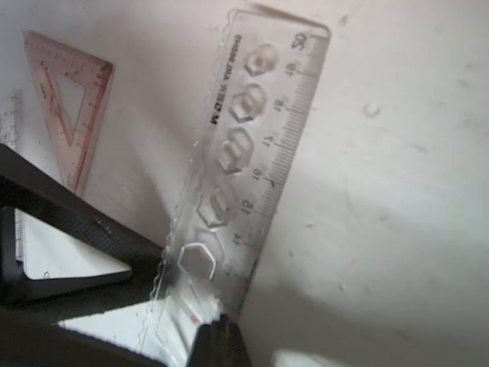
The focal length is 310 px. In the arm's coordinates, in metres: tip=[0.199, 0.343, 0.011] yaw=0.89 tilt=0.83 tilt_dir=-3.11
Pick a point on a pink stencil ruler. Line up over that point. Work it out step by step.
Pink stencil ruler: pixel (69, 75)
Where the gripper would land: (226, 332)
Error right in the picture ≈ -0.099 m
Error up in the picture ≈ 0.103 m
Picture right, in the arm's axes = (cos(yaw), sin(yaw)) = (cos(0.89), sin(0.89)) = (0.629, 0.777)
Picture up, in the arm's axes = (-sin(yaw), cos(yaw)) = (-0.777, 0.629)
Move = error right × picture right + error up × picture up = -0.099 × (0.629, 0.777) + 0.103 × (-0.777, 0.629) = (-0.142, -0.012) m
Goal = tip + move = (0.199, 0.343) + (-0.142, -0.012) = (0.057, 0.331) m
Distance to move = √((-0.142)² + (-0.012)²) = 0.143 m
Lined up before the move (within 0.02 m)? 0.143 ≥ 0.02, so no
